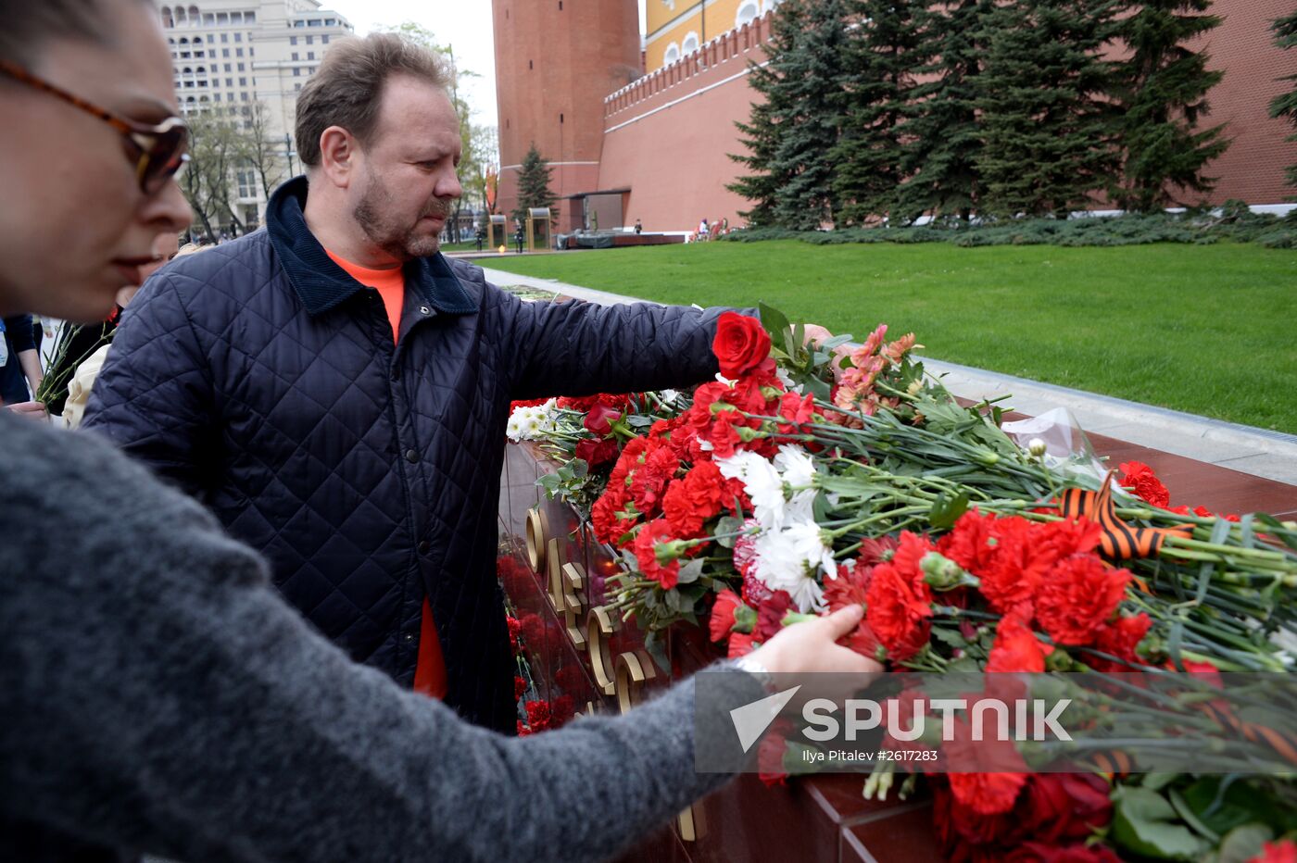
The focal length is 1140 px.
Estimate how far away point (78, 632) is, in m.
0.558
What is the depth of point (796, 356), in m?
1.341
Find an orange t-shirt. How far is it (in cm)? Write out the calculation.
Position in the image: (430, 642)
Endpoints: (379, 272), (437, 696)
Size in the image = sqrt((437 - 379)**2 + (696 - 272)**2) = 428 px
Actual size ~ 49.2 cm
Depth = focal length * actual size / size in the image = 1140 * 49.2 / 428 = 131.0 cm
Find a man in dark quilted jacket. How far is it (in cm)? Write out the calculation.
Position in the image: (370, 382)
Endpoints: (333, 45), (406, 683)
Size in the image = sqrt((406 - 333)**2 + (683 - 45)**2) = 642 px
Actual size ~ 70.4 cm
Depth = focal length * actual size / size in the image = 1140 * 70.4 / 642 = 125.0 cm
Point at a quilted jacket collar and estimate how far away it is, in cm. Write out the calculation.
Position in the image: (333, 278)
Endpoints: (266, 226), (476, 308)
Size in the image = sqrt((476 - 266)**2 + (308 - 226)**2) = 225 px
Actual size ~ 25.1 cm
Depth = focal length * actual size / size in the image = 1140 * 25.1 / 225 = 127.2 cm
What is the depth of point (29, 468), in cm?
55.9
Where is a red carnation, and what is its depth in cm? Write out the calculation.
Position in the image: (900, 600)
Endpoints: (895, 661), (907, 531)
Size in the image = sqrt((907 - 895)**2 + (661 - 531)**2) = 131 px
Actual size ~ 9.6 cm
Depth = focal length * actual size / size in the image = 1140 * 9.6 / 131 = 83.5 cm
